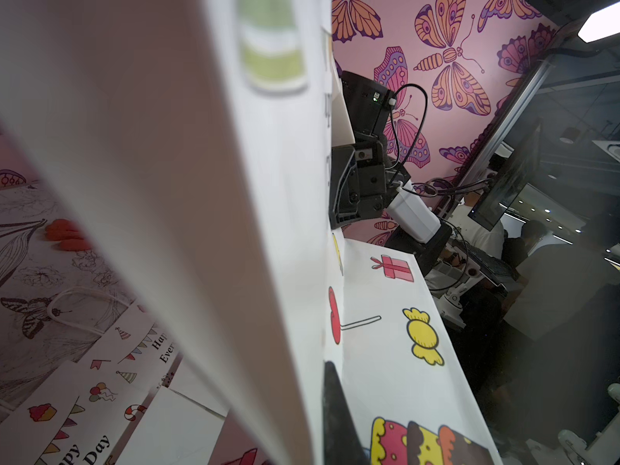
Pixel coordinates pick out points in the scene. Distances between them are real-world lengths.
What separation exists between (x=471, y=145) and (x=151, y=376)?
866 millimetres

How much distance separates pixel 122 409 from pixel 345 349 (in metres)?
0.41

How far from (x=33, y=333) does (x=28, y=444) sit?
159 mm

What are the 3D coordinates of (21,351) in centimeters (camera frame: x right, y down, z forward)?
(-41.0, 15.9, 39.2)

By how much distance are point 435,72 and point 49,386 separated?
92.6 cm

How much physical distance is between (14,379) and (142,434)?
0.18 m

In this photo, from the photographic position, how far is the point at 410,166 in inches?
28.34

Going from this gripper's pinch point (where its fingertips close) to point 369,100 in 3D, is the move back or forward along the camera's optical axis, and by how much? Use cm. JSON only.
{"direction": "forward", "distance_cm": 18.3}

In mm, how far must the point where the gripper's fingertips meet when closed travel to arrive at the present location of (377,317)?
93

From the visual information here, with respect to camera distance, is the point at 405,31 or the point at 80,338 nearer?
the point at 80,338

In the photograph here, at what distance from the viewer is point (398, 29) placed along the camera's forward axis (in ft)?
2.04

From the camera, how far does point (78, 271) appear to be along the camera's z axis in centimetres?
53.6

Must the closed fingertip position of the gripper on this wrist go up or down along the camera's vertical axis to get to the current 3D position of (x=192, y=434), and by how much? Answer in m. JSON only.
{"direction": "down", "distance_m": 0.234}

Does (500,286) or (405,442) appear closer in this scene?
(405,442)

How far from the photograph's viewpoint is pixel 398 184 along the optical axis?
1.163 feet

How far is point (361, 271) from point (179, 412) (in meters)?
0.39

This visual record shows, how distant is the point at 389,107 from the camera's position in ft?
0.95

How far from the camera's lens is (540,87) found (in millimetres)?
626

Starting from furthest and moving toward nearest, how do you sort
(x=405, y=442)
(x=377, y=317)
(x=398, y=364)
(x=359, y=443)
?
1. (x=377, y=317)
2. (x=398, y=364)
3. (x=405, y=442)
4. (x=359, y=443)

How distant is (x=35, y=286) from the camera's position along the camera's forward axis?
0.47 metres

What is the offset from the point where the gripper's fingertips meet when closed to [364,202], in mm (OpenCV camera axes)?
(50, -77, 162)

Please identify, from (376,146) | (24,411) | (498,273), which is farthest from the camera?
(498,273)

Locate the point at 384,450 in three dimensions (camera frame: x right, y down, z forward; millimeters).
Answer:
(29, 79, 101)

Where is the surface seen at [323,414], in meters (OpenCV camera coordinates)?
(0.004, 0.044, 0.069)

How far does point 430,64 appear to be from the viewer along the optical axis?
25.22 inches

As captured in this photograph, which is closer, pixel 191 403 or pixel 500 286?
pixel 191 403

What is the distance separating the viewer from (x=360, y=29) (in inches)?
24.62
